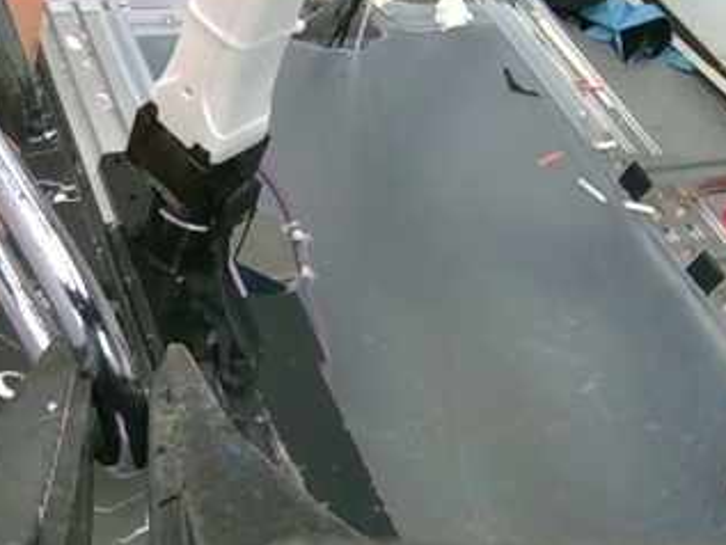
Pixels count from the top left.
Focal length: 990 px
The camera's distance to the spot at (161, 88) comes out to 604 mm.
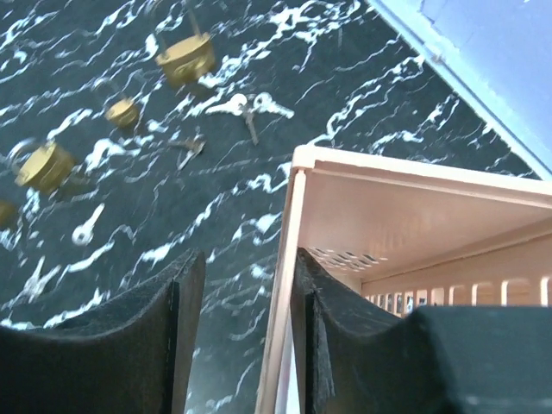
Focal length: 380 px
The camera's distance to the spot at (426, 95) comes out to 410 mm.
